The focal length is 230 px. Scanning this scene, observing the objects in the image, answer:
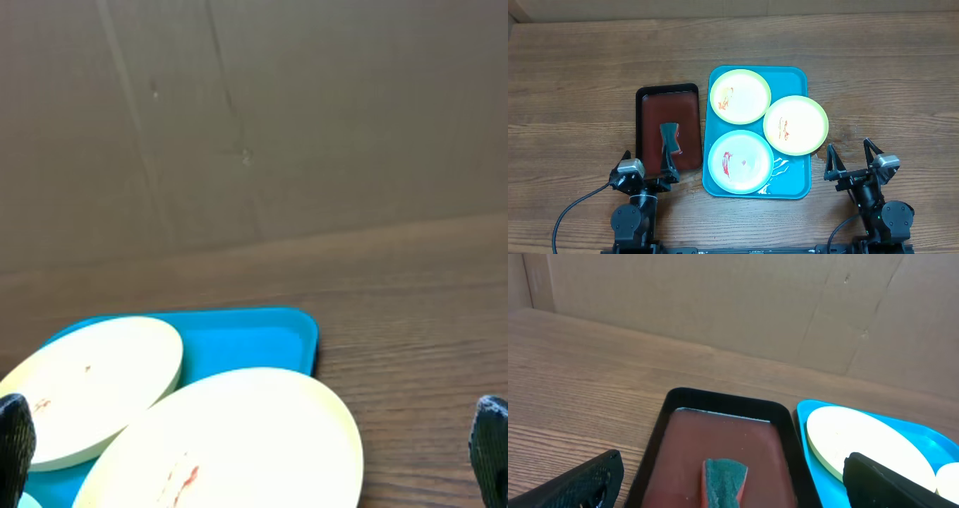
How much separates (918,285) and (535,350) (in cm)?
80.8

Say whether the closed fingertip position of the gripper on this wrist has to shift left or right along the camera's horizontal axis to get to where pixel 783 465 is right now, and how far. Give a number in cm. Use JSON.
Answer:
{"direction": "right", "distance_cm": 6.7}

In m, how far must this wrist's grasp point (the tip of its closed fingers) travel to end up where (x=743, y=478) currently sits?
0.179

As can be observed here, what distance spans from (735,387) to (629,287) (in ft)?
1.130

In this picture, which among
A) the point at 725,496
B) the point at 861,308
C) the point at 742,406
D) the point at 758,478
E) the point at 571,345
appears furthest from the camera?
the point at 861,308

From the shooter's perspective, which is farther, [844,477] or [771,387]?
[771,387]

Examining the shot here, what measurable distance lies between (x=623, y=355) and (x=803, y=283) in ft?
1.392

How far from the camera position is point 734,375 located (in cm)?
50.3

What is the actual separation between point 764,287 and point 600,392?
39.9cm

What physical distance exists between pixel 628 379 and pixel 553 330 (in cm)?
25.4

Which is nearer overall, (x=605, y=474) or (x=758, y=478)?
(x=605, y=474)

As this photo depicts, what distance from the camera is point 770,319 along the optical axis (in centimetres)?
55.8

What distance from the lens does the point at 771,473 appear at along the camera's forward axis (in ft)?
0.972

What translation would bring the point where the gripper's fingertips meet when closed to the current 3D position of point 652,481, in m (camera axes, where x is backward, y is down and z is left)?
(-0.156, 0.077, 0.091)

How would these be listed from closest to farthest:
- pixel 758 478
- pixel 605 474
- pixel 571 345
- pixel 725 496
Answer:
pixel 605 474
pixel 725 496
pixel 758 478
pixel 571 345

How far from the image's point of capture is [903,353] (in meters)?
0.591

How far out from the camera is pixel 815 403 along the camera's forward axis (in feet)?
1.462

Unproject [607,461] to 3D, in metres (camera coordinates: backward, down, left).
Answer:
(-0.084, 0.030, 0.047)

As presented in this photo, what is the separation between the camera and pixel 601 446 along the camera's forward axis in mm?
280

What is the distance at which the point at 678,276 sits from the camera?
51.5cm

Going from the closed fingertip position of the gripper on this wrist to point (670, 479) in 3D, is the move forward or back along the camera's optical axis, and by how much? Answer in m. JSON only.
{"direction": "forward", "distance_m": 0.163}

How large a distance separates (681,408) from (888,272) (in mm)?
528

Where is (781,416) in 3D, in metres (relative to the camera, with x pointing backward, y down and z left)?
(-0.367, 0.056, -0.075)

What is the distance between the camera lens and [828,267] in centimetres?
50.0

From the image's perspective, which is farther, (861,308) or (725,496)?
(861,308)

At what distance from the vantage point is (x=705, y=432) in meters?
0.331

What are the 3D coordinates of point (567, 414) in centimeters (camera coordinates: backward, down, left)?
(-31.0, 4.6, 23.0)
